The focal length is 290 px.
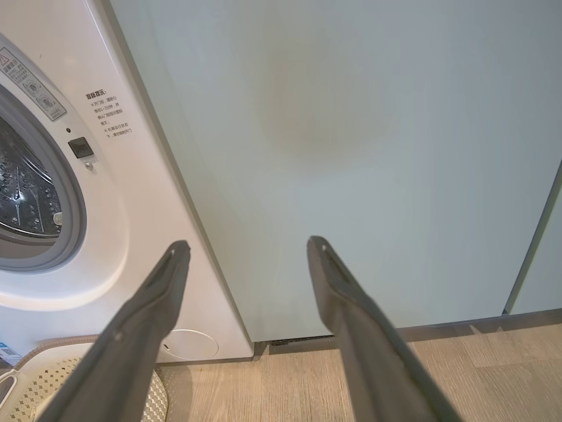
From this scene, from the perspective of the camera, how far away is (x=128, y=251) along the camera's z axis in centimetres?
37.6

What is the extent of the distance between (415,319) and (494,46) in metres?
0.397

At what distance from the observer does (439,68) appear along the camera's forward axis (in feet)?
0.882

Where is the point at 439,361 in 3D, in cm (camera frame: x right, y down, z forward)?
(28.2, 26.8, 52.9)

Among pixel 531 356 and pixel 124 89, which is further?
pixel 531 356

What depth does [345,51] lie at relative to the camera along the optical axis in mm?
254

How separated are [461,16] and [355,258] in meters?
0.279

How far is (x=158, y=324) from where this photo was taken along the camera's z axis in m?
0.070

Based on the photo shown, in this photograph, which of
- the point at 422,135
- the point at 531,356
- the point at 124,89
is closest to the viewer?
the point at 124,89

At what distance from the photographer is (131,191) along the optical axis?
0.322 m

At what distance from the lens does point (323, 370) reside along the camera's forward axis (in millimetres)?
537

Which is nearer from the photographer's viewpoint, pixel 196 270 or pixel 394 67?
pixel 394 67

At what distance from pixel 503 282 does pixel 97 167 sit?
1.916ft

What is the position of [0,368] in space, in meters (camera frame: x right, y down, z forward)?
(-0.711, 0.404, 0.622)

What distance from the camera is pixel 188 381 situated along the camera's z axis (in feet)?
1.824

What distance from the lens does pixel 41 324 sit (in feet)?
1.552

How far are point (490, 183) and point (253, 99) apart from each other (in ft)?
0.931

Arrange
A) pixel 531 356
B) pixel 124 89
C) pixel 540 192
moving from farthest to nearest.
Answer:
pixel 531 356 → pixel 540 192 → pixel 124 89

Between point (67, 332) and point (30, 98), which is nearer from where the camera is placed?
point (30, 98)

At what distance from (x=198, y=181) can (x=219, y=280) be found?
0.564 ft

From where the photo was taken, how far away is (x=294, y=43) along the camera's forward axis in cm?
24.7

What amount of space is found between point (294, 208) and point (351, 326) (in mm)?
276

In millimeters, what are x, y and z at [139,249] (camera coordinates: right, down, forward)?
(-195, 54, 374)
